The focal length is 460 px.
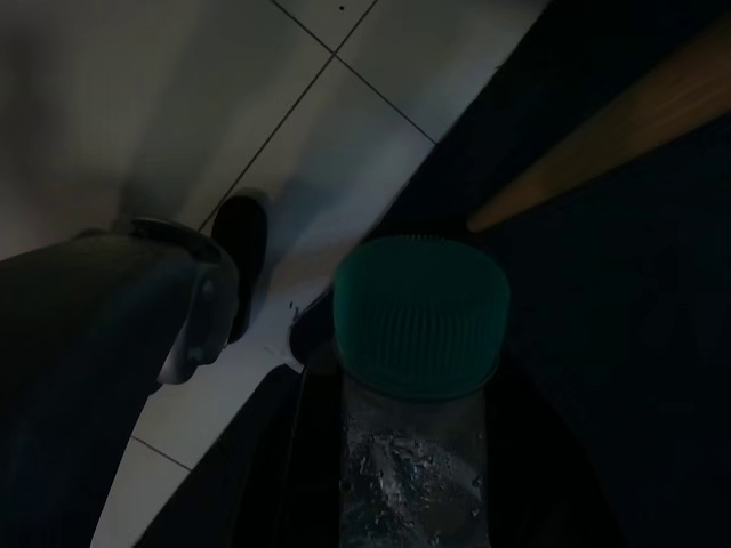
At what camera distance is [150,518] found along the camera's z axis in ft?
2.053

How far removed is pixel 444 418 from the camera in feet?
0.248

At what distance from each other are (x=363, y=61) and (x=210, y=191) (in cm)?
24.9

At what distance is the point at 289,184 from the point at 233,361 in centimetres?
24.1

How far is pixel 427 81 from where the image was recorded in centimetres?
58.6

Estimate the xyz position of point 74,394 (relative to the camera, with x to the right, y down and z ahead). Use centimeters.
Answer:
(-9.0, 3.9, 14.2)

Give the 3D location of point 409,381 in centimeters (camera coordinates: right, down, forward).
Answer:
(0.7, 1.8, 7.3)

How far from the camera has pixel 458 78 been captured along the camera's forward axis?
590 millimetres

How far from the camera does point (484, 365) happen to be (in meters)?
0.075

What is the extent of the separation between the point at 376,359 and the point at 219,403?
595 millimetres

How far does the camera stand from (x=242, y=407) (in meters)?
0.569

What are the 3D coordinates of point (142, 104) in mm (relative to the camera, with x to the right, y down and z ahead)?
(-268, -197, 552)

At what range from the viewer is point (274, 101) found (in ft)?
1.860

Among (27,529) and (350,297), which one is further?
(27,529)

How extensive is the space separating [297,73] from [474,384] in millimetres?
564

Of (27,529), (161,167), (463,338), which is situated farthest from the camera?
(161,167)

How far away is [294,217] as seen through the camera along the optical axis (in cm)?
58.8

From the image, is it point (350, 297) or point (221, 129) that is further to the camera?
point (221, 129)

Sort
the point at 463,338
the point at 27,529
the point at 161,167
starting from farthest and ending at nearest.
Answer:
1. the point at 161,167
2. the point at 27,529
3. the point at 463,338

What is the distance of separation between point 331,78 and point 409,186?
0.543 feet

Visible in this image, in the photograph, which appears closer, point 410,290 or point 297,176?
point 410,290

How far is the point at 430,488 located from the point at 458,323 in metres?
0.029

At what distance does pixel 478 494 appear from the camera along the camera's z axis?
0.078m
